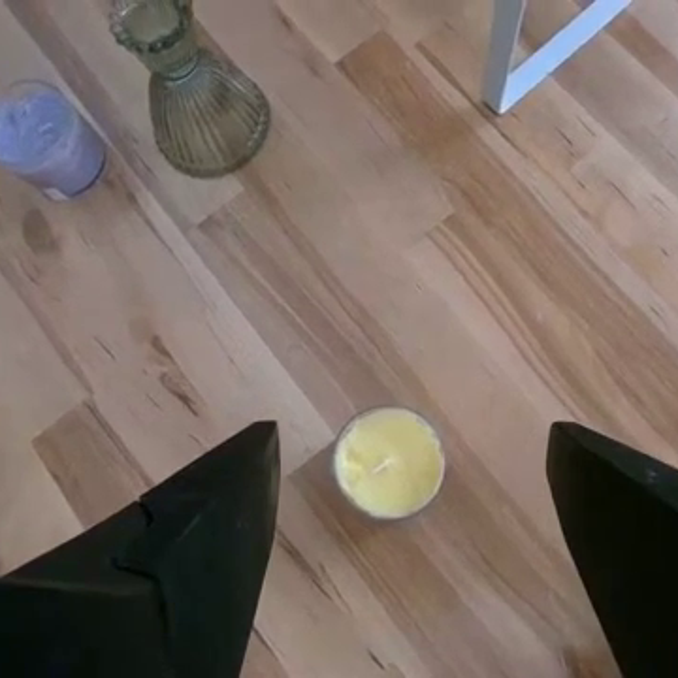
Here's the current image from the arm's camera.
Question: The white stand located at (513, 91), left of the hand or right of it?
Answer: Right

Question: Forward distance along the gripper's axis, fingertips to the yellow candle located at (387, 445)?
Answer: 148 millimetres

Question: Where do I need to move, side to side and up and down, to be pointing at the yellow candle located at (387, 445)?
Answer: 3 millimetres left; 87 millimetres down

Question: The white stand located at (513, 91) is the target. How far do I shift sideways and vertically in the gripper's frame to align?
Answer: 71 millimetres right; 68 millimetres up

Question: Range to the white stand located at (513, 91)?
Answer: 347 millimetres

